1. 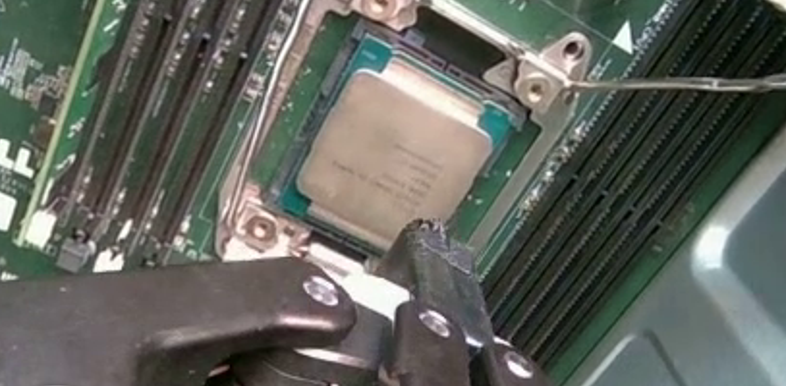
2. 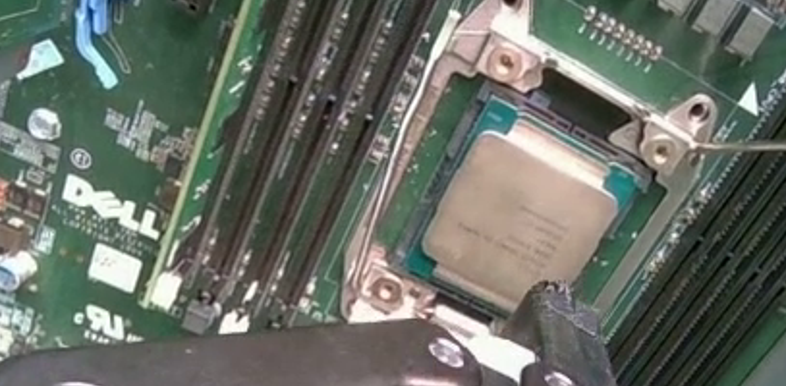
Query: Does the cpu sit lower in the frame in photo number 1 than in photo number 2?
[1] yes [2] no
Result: 2
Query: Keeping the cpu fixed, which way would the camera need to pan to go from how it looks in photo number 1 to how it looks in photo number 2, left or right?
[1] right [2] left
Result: 2
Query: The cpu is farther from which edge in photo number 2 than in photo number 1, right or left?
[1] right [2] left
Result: 2
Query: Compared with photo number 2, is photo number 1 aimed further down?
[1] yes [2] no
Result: 1
